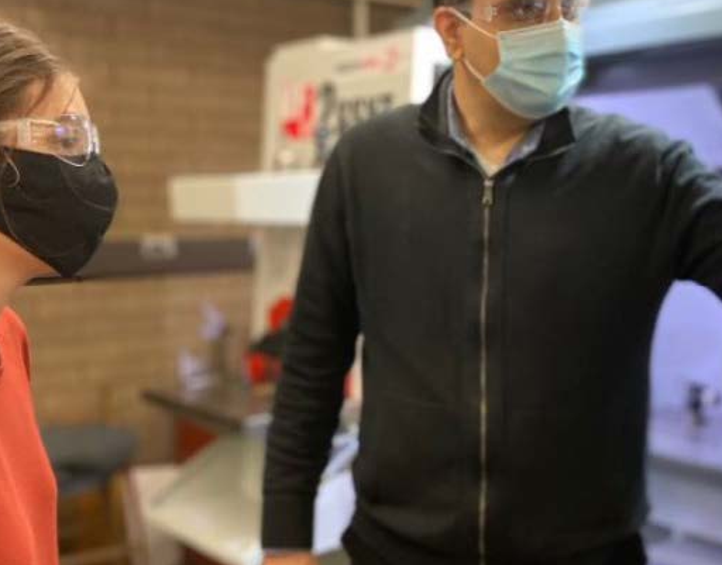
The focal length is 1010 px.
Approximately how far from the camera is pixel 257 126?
4.11 m

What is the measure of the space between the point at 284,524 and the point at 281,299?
1.29 meters

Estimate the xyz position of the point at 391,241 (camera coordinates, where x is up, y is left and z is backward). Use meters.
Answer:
(0.06, -0.04, -1.40)

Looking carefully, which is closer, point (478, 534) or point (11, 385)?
point (11, 385)

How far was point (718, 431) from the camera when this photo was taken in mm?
2801

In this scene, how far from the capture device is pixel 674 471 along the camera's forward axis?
2.66 meters

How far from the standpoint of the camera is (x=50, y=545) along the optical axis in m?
1.09

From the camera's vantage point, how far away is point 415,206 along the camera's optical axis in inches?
54.3

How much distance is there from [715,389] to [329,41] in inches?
58.1

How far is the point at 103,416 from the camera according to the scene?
147 inches

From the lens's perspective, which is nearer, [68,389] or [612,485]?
[612,485]

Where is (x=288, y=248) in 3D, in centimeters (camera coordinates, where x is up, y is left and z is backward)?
(9, 20, -277)

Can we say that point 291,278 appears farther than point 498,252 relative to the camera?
Yes

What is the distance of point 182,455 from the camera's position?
151 inches

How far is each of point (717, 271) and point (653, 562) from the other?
3.94ft

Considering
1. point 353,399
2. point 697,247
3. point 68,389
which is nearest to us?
point 697,247

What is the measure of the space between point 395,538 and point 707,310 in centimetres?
176

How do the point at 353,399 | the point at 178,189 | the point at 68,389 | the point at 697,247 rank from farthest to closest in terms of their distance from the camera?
the point at 68,389 > the point at 178,189 > the point at 353,399 > the point at 697,247

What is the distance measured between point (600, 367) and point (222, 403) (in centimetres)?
173

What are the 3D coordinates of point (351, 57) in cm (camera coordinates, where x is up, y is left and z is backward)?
(55, 2, -245)

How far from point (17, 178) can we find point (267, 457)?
2.37 feet

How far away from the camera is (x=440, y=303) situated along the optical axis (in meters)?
1.35

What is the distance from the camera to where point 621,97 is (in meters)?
2.52
